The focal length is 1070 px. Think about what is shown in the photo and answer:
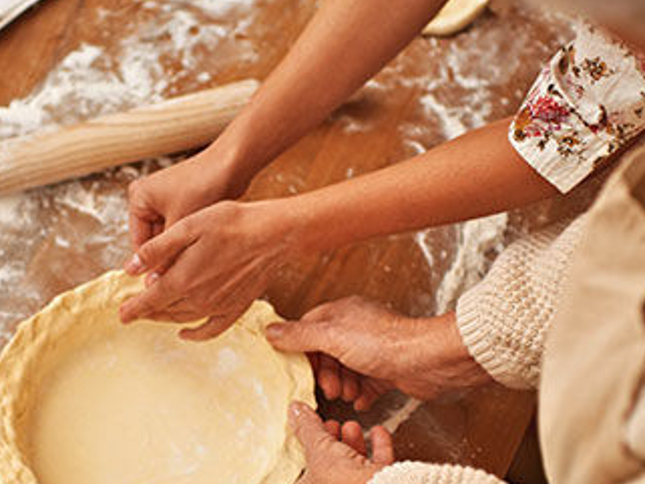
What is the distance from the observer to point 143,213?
1.35 metres

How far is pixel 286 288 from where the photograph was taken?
1407mm

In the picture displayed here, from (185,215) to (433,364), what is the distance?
14.0 inches

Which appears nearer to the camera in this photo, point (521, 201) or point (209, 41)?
point (521, 201)

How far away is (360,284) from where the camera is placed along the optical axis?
1.42 m

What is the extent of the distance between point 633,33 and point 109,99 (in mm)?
1011

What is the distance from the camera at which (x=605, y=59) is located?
3.90ft

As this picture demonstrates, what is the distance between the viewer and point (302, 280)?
1.42m

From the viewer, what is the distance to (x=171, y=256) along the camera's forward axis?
125 centimetres

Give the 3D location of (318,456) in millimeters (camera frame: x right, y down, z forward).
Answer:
(-5, 241, 1193)

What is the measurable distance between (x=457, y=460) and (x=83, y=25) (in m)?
0.84

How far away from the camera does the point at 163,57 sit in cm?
157

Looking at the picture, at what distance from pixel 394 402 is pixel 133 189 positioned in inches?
16.5

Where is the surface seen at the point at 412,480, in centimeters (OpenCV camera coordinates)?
(9, 25, 111)

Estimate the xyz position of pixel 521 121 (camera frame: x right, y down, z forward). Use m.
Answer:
(0.22, -0.14, 1.25)

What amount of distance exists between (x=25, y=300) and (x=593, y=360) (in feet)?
2.55

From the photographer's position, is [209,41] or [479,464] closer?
[479,464]

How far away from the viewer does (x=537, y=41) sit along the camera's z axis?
1.63 metres

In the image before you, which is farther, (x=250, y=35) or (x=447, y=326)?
(x=250, y=35)

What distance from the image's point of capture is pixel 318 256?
1.44 meters

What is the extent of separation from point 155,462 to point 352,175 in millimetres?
486
